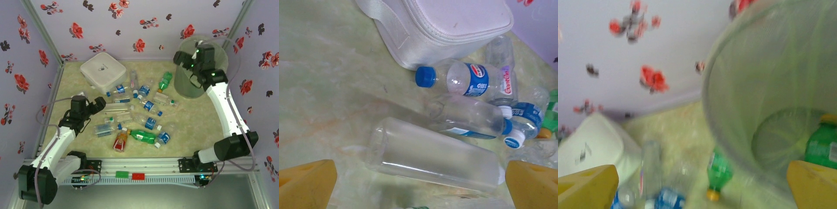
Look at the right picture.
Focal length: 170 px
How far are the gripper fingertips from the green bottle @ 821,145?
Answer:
about 328 mm
